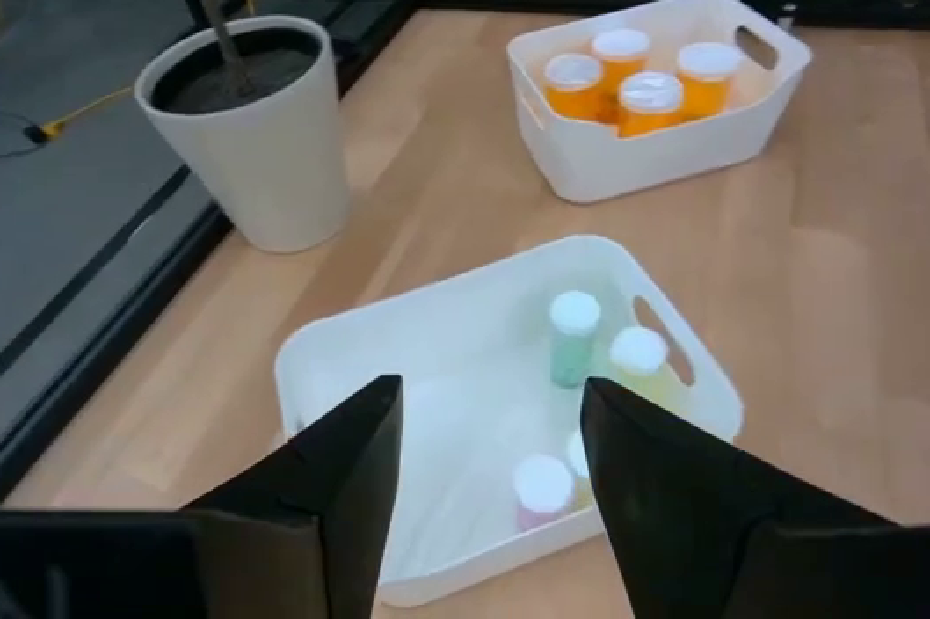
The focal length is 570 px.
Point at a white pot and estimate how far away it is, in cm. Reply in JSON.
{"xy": [259, 150], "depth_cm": 37.4}
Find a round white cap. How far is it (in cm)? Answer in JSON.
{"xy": [639, 349], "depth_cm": 28.9}
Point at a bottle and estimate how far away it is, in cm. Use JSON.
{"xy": [575, 310], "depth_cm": 31.1}
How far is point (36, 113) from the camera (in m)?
2.48
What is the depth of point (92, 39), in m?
2.90
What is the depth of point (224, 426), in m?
0.37
